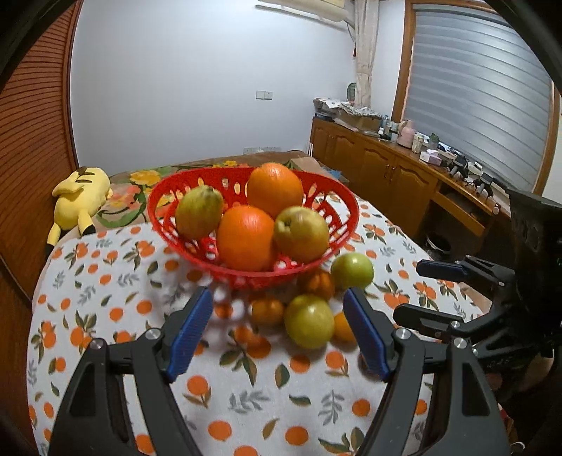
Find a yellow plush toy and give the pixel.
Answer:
[79, 196]

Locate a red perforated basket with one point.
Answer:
(165,200)

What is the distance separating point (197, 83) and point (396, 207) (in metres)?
1.96

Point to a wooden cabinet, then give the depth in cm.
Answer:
(404, 172), 129.2 cm

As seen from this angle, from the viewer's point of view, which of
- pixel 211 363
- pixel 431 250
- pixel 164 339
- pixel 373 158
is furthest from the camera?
pixel 373 158

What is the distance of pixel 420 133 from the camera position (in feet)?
4.78

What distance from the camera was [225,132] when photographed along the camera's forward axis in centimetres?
189.9

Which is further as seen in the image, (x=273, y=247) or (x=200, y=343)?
(x=273, y=247)

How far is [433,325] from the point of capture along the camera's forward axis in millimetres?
108

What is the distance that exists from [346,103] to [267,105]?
2.510 feet

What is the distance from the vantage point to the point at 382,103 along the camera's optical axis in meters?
1.68

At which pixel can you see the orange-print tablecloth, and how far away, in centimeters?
(105, 288), 21.5 centimeters

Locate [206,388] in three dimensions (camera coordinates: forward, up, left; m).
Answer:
(0.155, -0.144, 0.068)

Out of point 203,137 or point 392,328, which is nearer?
point 392,328

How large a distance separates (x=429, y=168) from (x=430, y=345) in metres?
1.45

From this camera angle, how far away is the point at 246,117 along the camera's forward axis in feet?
6.17

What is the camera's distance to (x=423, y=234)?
4.463 ft

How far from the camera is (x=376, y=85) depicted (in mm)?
1649

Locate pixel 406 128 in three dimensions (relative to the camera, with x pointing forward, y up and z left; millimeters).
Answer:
(1395, 863, -1037)

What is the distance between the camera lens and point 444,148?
1.27 m

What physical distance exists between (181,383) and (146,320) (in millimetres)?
87
